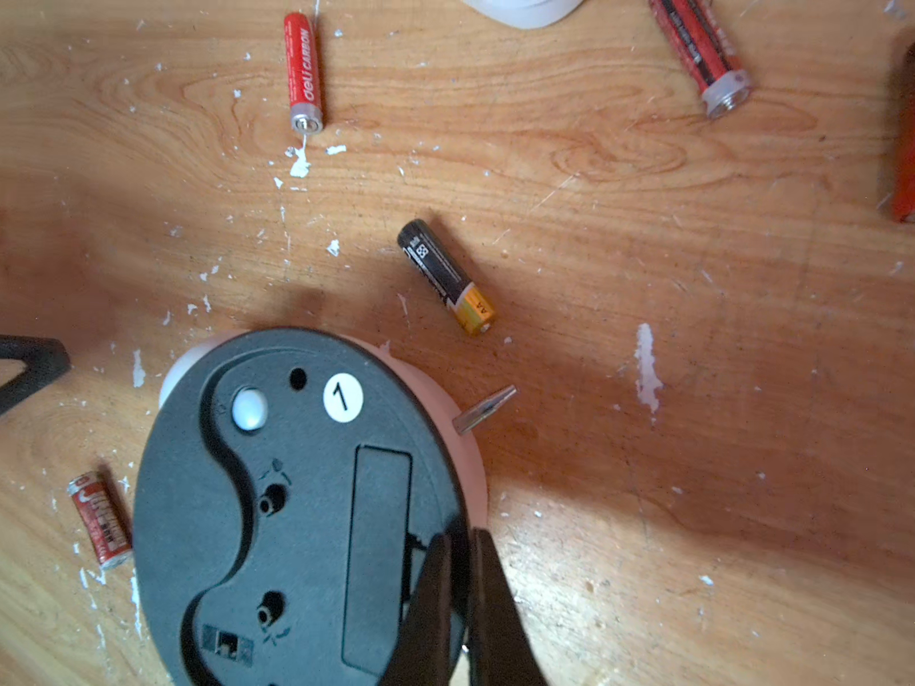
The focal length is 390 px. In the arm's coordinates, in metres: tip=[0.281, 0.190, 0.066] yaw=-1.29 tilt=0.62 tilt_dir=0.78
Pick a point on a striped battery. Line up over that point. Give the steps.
Striped battery: at (698, 52)
Spot straight below the gripper: (464, 554)
Offset right in the image ≈ 0.064 m
Offset up in the image ≈ 0.139 m
Image right, in the arm's axes = (cos(yaw), sin(yaw)) = (cos(-1.29), sin(-1.29)) = (0.277, -0.961)
Image up, in the arm's axes = (-sin(yaw), cos(yaw)) = (0.961, 0.277)
Move = offset right * image right + offset up * image up = 0.064 * (0.277, -0.961) + 0.139 * (0.961, 0.277) = (0.151, -0.023) m
New position = tip + move = (0.281, 0.190) + (0.151, -0.023) = (0.432, 0.167) m
Length of the move = sqrt(0.151^2 + (-0.023)^2) = 0.153 m
Lined up before the move (within 0.02 m)? 0.153 >= 0.02, so no
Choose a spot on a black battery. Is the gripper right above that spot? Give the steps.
Black battery: at (446, 275)
Spot straight below the gripper: (464, 554)
Offset right in the image ≈ -0.021 m
Offset up in the image ≈ 0.075 m
Image right, in the arm's axes = (cos(yaw), sin(yaw)) = (cos(-1.29), sin(-1.29)) = (0.277, -0.961)
Image up, in the arm's axes = (-sin(yaw), cos(yaw)) = (0.961, 0.277)
Move = offset right * image right + offset up * image up = -0.021 * (0.277, -0.961) + 0.075 * (0.961, 0.277) = (0.066, 0.041) m
New position = tip + move = (0.281, 0.190) + (0.066, 0.041) = (0.347, 0.231) m
Length of the move = sqrt(0.066^2 + 0.041^2) = 0.078 m
Lined up (within 0.02 m)? 0.078 >= 0.02, so no
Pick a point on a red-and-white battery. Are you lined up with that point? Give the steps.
Red-and-white battery: at (100, 518)
Spot straight below the gripper: (464, 554)
Offset right in the image ≈ -0.215 m
Offset up in the image ≈ -0.034 m, ignoring height (the point only appears above the landing spot because of the viewpoint)
Image right, in the arm's axes = (cos(yaw), sin(yaw)) = (cos(-1.29), sin(-1.29)) = (0.277, -0.961)
Image up, in the arm's axes = (-sin(yaw), cos(yaw)) = (0.961, 0.277)
Move = offset right * image right + offset up * image up = -0.215 * (0.277, -0.961) + (-0.034) * (0.961, 0.277) = (-0.092, 0.197) m
New position = tip + move = (0.281, 0.190) + (-0.092, 0.197) = (0.189, 0.387) m
Length of the move = sqrt((-0.092)^2 + 0.197^2) = 0.217 m
Lined up (within 0.02 m)? 0.217 >= 0.02, so no
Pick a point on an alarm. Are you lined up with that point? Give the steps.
Alarm: at (281, 504)
Spot straight below the gripper: (464, 554)
Offset right in the image ≈ -0.055 m
Offset up in the image ≈ 0.005 m
Image right, in the arm's axes = (cos(yaw), sin(yaw)) = (cos(-1.29), sin(-1.29)) = (0.277, -0.961)
Image up, in the arm's axes = (-sin(yaw), cos(yaw)) = (0.961, 0.277)
Move = offset right * image right + offset up * image up = -0.055 * (0.277, -0.961) + 0.005 * (0.961, 0.277) = (-0.010, 0.054) m
New position = tip + move = (0.281, 0.190) + (-0.010, 0.054) = (0.271, 0.244) m
Length of the move = sqrt((-0.010)^2 + 0.054^2) = 0.055 m
Lined up (within 0.02 m)? 0.055 >= 0.02, so no
